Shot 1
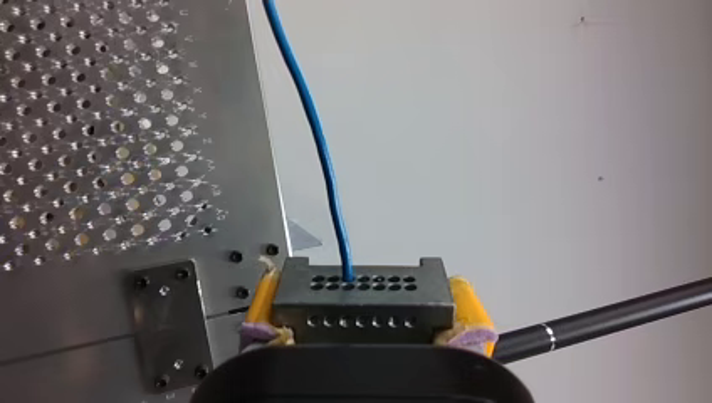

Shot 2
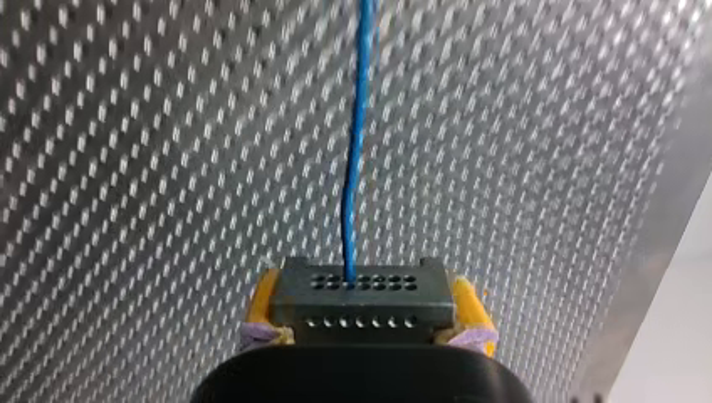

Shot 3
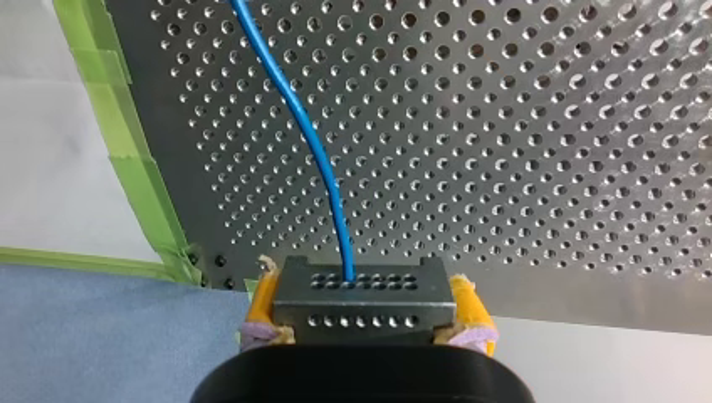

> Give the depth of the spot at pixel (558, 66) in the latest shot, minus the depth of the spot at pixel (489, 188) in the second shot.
-0.095 m
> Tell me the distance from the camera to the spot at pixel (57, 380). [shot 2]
approx. 0.467 m
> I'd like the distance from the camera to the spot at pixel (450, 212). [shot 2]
approx. 0.410 m
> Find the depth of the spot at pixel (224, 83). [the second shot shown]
approx. 0.317 m
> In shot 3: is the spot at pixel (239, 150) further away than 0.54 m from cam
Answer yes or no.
no
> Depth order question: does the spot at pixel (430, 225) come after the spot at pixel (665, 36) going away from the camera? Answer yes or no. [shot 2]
yes
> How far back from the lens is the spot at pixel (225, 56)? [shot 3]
approx. 0.347 m
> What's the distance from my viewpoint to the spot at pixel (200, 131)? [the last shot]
approx. 0.393 m
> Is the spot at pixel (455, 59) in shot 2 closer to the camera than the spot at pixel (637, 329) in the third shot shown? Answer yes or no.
yes
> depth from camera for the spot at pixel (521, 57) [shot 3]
approx. 0.305 m
